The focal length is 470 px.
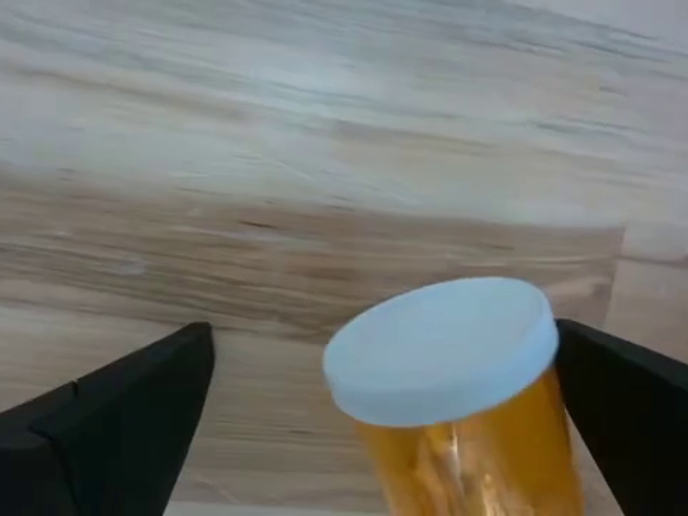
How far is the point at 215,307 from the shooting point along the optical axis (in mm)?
106

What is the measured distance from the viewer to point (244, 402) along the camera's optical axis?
110 mm

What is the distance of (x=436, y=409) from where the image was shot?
0.087 meters

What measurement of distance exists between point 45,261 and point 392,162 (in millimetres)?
80

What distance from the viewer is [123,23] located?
9.6 cm

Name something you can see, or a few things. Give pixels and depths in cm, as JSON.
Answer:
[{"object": "orange bottle", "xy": [460, 380], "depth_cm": 8.8}]

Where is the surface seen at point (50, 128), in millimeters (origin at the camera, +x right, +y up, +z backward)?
(-62, 27, -96)

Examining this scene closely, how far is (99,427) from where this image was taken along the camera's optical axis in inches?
2.55

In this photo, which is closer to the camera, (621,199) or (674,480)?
(674,480)

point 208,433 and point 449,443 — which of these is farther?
point 208,433

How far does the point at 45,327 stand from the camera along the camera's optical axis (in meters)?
0.101

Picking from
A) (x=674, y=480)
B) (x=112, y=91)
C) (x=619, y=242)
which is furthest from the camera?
(x=619, y=242)

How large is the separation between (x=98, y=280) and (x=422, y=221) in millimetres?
75

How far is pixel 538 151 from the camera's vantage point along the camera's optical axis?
112 millimetres

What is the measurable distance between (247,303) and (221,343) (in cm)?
1.1

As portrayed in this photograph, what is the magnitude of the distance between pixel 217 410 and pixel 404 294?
0.053 metres

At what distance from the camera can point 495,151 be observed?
0.110 m

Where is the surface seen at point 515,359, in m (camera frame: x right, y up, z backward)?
(0.033, -0.020, -0.090)
